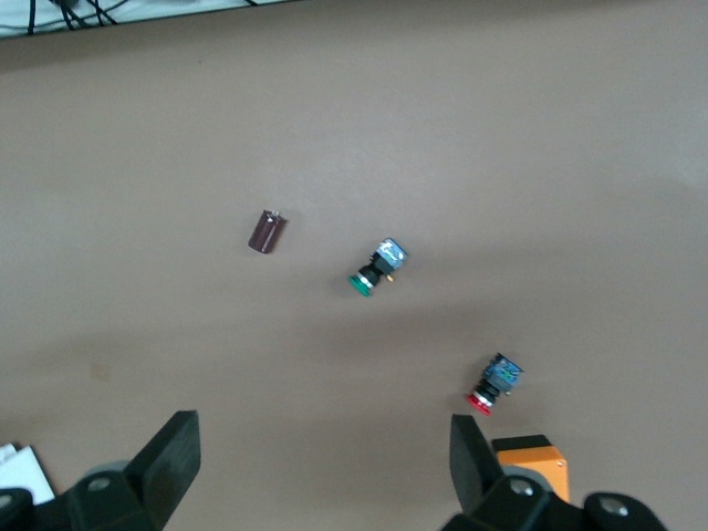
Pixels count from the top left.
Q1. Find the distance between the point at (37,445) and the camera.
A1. 0.624 m

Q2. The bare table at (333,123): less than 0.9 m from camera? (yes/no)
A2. yes

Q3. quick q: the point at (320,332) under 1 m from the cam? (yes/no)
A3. yes

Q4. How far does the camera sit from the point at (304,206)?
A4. 0.568 m

